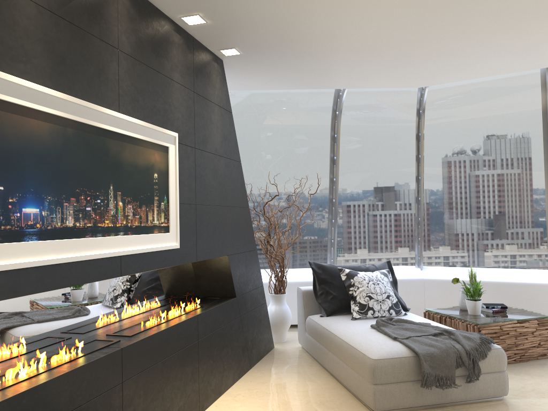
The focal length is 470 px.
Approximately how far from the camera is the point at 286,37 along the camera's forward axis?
374cm

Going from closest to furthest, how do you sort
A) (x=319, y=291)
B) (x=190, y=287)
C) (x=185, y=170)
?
(x=185, y=170) → (x=190, y=287) → (x=319, y=291)

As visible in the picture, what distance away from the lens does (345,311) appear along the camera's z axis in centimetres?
497

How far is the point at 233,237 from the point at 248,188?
2313 millimetres

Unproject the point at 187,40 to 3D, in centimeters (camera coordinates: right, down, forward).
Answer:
(-65, -124, 357)

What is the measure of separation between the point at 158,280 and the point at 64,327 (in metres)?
1.06

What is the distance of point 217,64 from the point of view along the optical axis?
4118mm

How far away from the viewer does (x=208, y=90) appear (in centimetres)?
392

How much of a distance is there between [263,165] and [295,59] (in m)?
2.40

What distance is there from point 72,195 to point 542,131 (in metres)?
5.56

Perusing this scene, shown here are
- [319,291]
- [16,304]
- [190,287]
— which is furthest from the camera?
[319,291]

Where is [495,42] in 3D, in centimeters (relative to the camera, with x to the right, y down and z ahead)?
(184, -136, 394)

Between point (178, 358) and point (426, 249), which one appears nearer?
point (178, 358)

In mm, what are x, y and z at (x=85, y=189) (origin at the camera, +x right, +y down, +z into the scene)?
(-959, -80, 2420)

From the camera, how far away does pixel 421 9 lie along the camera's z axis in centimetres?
329

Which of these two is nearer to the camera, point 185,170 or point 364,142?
point 185,170

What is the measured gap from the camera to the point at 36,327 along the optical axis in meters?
2.57

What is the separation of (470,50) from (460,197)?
277 centimetres

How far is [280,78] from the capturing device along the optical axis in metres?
4.82

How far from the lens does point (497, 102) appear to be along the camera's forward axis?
5.91 meters

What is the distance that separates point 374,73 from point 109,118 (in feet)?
9.67

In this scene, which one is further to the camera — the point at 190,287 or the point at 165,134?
the point at 190,287

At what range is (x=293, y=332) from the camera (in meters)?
6.17
